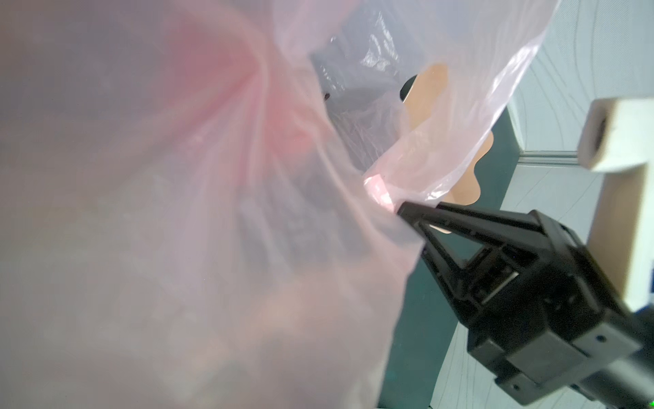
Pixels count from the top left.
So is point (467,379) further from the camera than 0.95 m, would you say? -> no
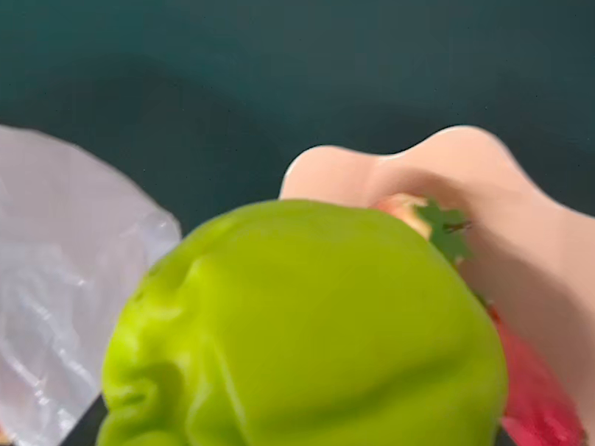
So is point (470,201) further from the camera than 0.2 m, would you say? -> yes
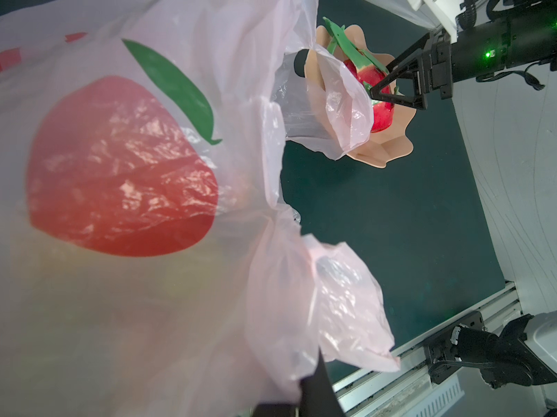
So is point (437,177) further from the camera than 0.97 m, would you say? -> no
